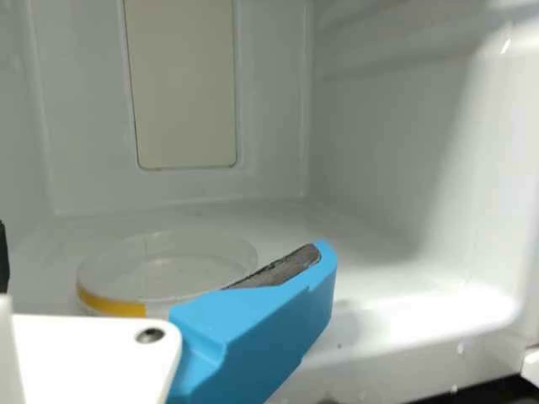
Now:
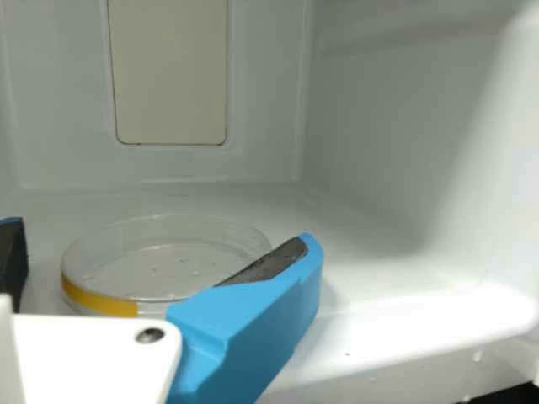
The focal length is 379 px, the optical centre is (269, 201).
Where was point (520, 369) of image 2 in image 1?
[507, 362]
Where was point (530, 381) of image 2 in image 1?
[518, 373]
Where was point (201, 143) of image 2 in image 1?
[215, 165]
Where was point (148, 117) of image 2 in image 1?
[166, 143]
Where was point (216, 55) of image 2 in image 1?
[225, 85]
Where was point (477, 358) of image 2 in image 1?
[459, 351]
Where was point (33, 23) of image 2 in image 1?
[62, 65]
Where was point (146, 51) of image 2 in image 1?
[163, 85]
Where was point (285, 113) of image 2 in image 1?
[292, 134]
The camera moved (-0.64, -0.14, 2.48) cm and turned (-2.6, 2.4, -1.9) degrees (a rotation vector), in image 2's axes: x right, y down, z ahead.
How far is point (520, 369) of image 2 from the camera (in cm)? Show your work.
Same point in image 1: (507, 362)
Lens distortion: small
Corrected for the turn = (507, 362) rotated by (2.6, -2.4, 1.9) degrees = (477, 346)
Parallax in x = 477 - 520 = -43 px
Pixels from centre = 477 - 269 = 208 px
Depth = (focal length * move right - pixels from centre * move ahead) / parallax = (379 * (-0.64) - 208 * 2.48) / (-43) = (-242.56 - 515.84) / (-43) = -758.4 / (-43) = 17.6 cm
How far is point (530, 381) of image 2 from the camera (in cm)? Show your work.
Same point in image 1: (518, 373)
Lens distortion: small
Corrected for the turn = (518, 373) rotated by (2.6, -2.4, 1.9) degrees = (486, 356)
Parallax in x = 486 - 530 = -44 px
Pixels from centre = 486 - 269 = 217 px
Depth = (focal length * move right - pixels from centre * move ahead) / parallax = (379 * (-0.64) - 217 * 2.48) / (-44) = (-242.56 - 538.16) / (-44) = -780.72 / (-44) = 17.7 cm
